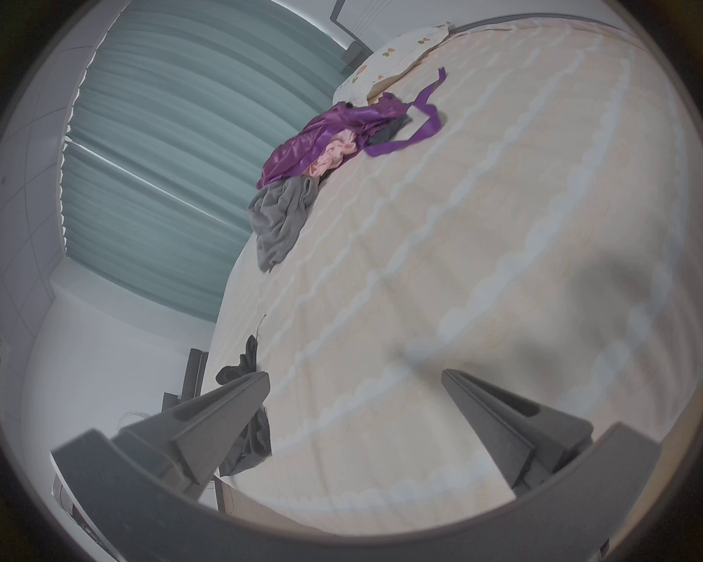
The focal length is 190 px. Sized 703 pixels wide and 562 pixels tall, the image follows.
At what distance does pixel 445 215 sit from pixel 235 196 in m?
1.749

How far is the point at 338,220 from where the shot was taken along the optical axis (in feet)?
0.919

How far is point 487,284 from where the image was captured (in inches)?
3.98

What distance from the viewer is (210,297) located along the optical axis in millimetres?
2060

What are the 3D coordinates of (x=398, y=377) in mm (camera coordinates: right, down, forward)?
(33, 67, 121)

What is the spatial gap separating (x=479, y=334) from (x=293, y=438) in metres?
0.218

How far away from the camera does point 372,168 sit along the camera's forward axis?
0.266m

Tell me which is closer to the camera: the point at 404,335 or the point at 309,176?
the point at 404,335

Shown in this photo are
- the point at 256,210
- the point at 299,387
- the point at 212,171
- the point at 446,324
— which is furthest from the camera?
the point at 212,171

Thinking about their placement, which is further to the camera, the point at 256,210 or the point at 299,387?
the point at 256,210

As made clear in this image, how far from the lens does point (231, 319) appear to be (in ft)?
2.239

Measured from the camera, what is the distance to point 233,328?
23.45 inches

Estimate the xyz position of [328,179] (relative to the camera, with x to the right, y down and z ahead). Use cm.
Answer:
(-5.2, -23.7, 40.7)

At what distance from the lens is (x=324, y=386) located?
170 millimetres

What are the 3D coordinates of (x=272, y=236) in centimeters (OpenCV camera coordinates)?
(-16.1, -9.2, 36.7)

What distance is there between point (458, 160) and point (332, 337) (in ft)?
0.712

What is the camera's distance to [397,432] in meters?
0.104

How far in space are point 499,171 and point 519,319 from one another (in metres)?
0.116

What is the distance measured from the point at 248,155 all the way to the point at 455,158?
5.271 feet

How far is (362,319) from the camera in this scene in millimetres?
168

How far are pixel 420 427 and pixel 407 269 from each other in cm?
11.5

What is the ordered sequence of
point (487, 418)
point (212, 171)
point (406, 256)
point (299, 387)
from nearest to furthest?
1. point (487, 418)
2. point (406, 256)
3. point (299, 387)
4. point (212, 171)

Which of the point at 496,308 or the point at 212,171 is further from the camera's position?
the point at 212,171
